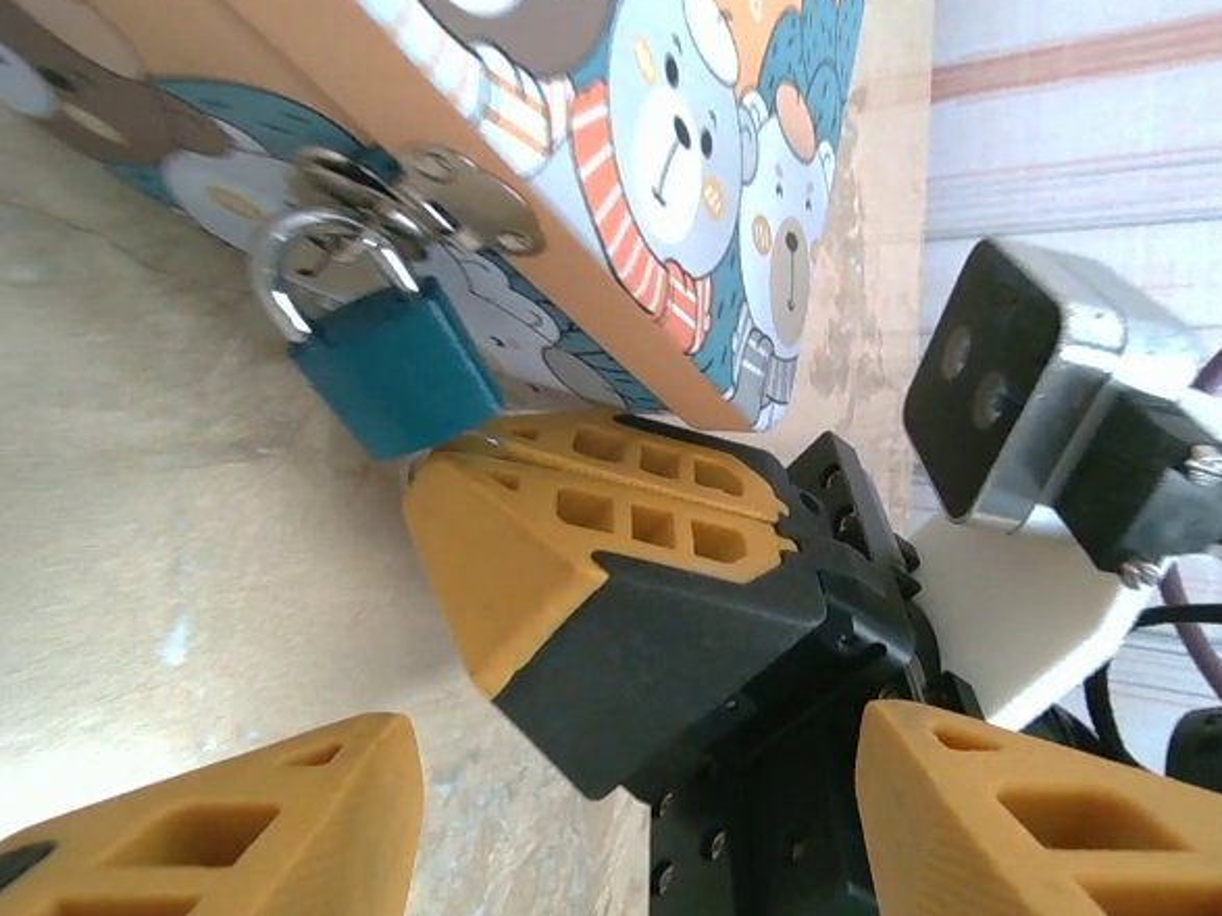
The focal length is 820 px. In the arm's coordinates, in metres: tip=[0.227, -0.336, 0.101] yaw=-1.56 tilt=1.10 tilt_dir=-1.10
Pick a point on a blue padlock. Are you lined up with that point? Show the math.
Blue padlock: pixel (394, 363)
Going straight down, the gripper lands at: (190, 644)
Offset right in the image ≈ 0.008 m
Offset up in the image ≈ 0.046 m
Image right, in the arm's axes = (cos(yaw), sin(yaw)) = (cos(-1.56), sin(-1.56)) = (0.011, -1.000)
Image up, in the arm's axes = (-sin(yaw), cos(yaw)) = (1.000, 0.011)
Move = offset right × image right + offset up × image up = 0.008 × (0.011, -1.000) + 0.046 × (1.000, 0.011) = (0.046, -0.007) m
Goal = tip + move = (0.227, -0.336) + (0.046, -0.007) = (0.273, -0.343) m
Distance to move = √(0.046² + (-0.007)²) = 0.047 m
Lined up (within 0.02 m)? 0.047 ≥ 0.02, so no
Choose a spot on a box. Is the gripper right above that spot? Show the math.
Box: pixel (654, 96)
Going straight down, the gripper lands at: (190, 644)
Offset right in the image ≈ 0.025 m
Offset up in the image ≈ 0.084 m
Image right, in the arm's axes = (cos(yaw), sin(yaw)) = (cos(-1.56), sin(-1.56)) = (0.011, -1.000)
Image up, in the arm's axes = (-sin(yaw), cos(yaw)) = (1.000, 0.011)
Move = offset right × image right + offset up × image up = 0.025 × (0.011, -1.000) + 0.084 × (1.000, 0.011) = (0.084, -0.024) m
Goal = tip + move = (0.227, -0.336) + (0.084, -0.024) = (0.311, -0.360) m
Distance to move = √(0.084² + (-0.024)²) = 0.087 m
Lined up (within 0.02 m)? 0.087 ≥ 0.02, so no
